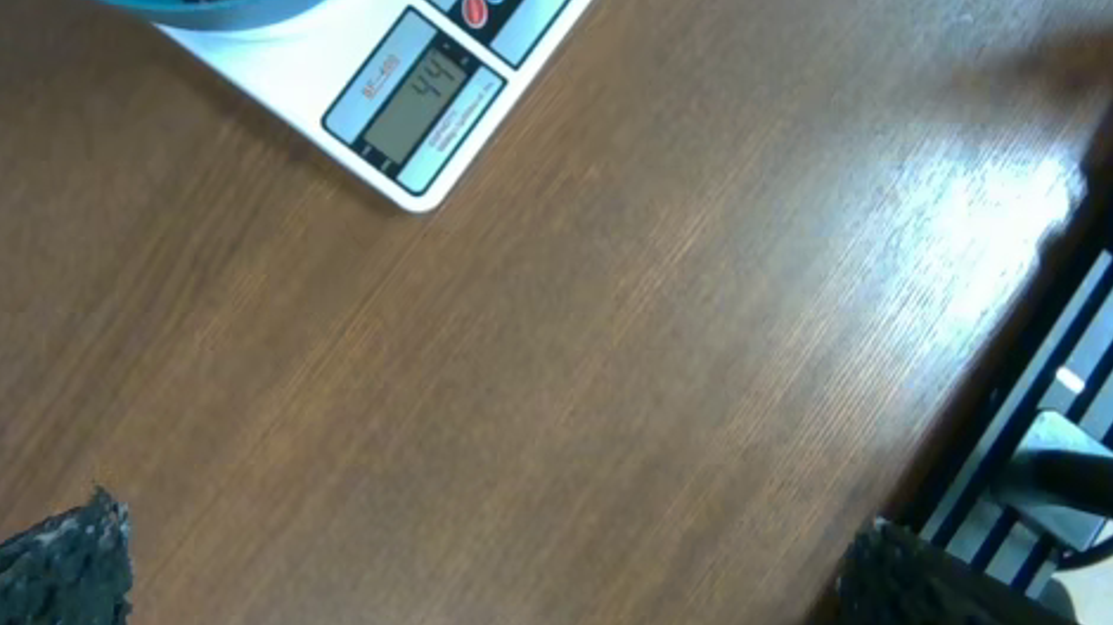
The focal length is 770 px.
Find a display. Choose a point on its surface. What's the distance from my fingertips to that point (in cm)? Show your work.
Where the fingertips would meet: pixel (491, 558), depth ~ 9.5 cm
Display: pixel (427, 93), depth ~ 34.4 cm
Forward = object depth - fingertip depth = 34.4 - 9.5 = 24.9 cm
Right of the fingertips ~ -3.1 cm
Down from the fingertips ~ -12.0 cm
Straight-line distance = sqrt(forward**2 + right**2 + down**2) = sqrt(24.9**2 + (-3.1)**2 + (-12.0)**2) = 27.8 cm
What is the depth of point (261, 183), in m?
0.356
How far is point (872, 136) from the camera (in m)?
0.371
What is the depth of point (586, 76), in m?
0.367
